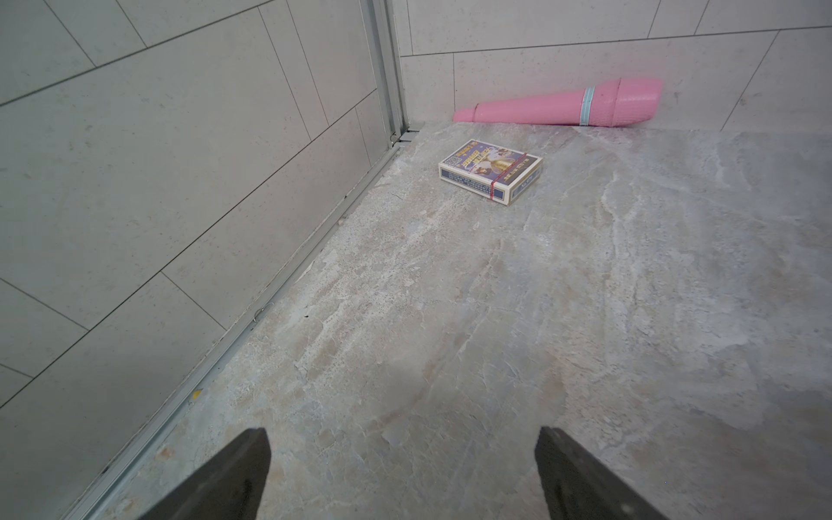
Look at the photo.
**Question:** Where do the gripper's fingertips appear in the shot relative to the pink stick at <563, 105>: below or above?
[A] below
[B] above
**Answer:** A

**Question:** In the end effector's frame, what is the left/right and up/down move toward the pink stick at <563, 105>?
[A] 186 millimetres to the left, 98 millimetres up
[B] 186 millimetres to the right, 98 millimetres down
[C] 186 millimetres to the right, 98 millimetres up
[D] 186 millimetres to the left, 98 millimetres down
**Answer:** C

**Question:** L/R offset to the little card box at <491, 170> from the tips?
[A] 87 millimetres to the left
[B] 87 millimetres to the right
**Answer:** B

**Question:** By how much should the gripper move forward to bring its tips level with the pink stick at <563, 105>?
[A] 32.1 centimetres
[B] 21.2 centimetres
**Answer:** A

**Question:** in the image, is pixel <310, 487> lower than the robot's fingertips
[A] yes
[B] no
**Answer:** A

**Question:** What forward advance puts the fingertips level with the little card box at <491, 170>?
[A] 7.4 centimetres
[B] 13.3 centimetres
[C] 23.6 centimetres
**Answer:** C

